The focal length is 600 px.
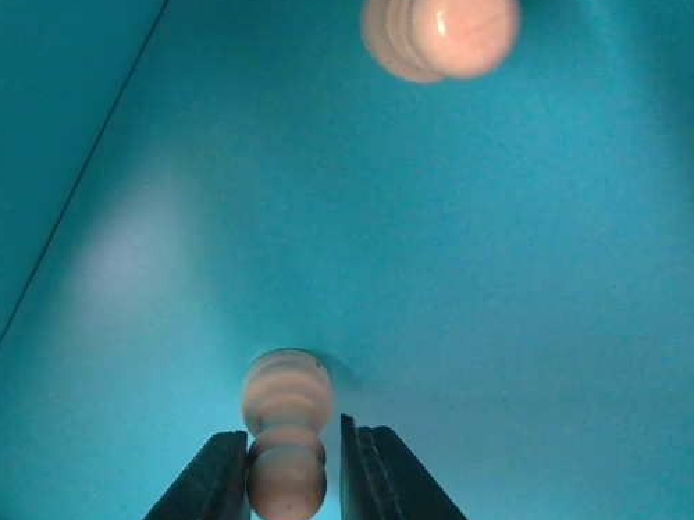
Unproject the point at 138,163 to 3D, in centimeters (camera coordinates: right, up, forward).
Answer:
(-3.2, 1.5, 8.8)

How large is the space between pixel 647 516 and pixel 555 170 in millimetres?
75

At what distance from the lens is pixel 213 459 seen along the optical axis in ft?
0.262

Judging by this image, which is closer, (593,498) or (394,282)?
(394,282)

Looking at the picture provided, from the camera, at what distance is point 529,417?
11.0cm

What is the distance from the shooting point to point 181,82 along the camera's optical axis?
0.084 meters

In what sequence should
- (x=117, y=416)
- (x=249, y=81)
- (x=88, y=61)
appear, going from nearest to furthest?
(x=88, y=61), (x=249, y=81), (x=117, y=416)

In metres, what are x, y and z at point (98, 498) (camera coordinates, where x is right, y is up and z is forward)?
(-0.048, -0.046, 0.112)

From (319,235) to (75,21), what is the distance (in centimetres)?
4.9

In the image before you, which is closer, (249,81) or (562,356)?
(249,81)

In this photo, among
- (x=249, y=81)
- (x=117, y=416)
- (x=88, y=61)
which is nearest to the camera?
(x=88, y=61)

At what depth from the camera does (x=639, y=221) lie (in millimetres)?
97

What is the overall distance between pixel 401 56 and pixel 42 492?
103mm

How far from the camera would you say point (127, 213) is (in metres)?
0.091

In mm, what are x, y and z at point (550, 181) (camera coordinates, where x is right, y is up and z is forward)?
(31, 12, 93)

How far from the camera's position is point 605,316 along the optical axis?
0.338 ft

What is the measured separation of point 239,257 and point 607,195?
0.058 m

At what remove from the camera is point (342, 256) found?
3.77 inches

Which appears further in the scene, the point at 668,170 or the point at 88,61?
the point at 668,170

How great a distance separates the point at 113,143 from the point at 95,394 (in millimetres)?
46

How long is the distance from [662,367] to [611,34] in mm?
58

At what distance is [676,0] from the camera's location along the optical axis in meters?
0.084

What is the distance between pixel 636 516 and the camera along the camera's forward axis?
0.121 m
